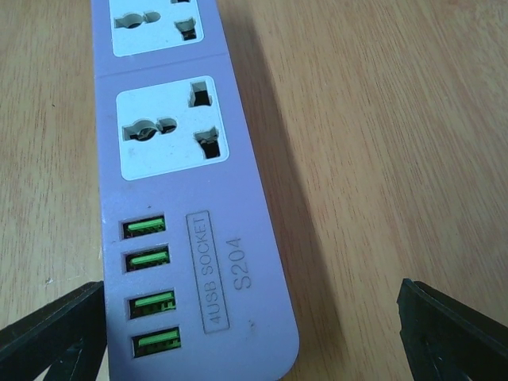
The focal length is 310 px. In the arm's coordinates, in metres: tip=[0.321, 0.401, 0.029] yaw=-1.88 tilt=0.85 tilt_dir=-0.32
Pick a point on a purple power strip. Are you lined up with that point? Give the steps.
Purple power strip: pixel (170, 159)
Where the gripper would land if lowered vertically: (253, 298)
Gap right in the picture: about -0.026 m
Gap up in the picture: about 0.040 m
Picture right, in the arm's axes = (cos(yaw), sin(yaw)) = (cos(-1.88), sin(-1.88)) = (-0.304, -0.953)
Picture up, in the arm's axes = (-sin(yaw), cos(yaw)) = (0.953, -0.304)
Move = gap right * picture right + gap up * picture up = -0.026 * (-0.304, -0.953) + 0.040 * (0.953, -0.304) = (0.046, 0.013) m
New position = tip + move = (0.321, 0.401) + (0.046, 0.013) = (0.367, 0.414) m
Distance to move = sqrt(0.046^2 + 0.013^2) = 0.048 m
Lined up (within 0.02 m)? 0.048 >= 0.02, so no
